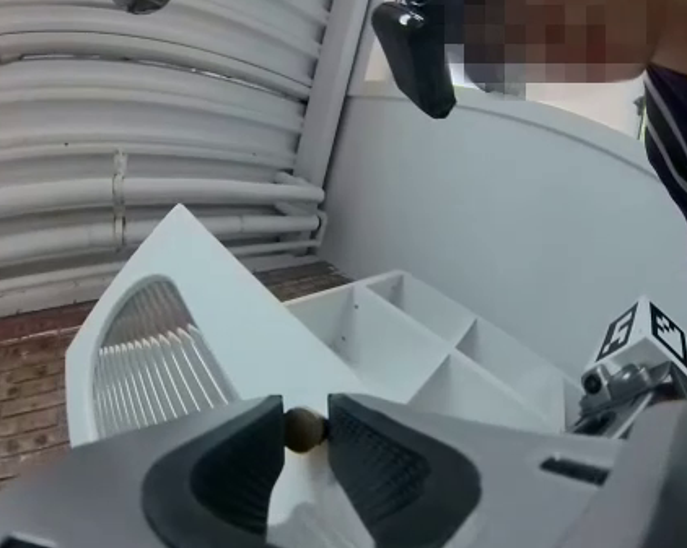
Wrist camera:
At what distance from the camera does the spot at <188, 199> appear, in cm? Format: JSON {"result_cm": 79.4}
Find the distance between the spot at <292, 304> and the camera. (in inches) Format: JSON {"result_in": 22.0}
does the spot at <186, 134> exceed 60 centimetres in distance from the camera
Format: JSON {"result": true}
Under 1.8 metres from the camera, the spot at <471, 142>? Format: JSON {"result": true}
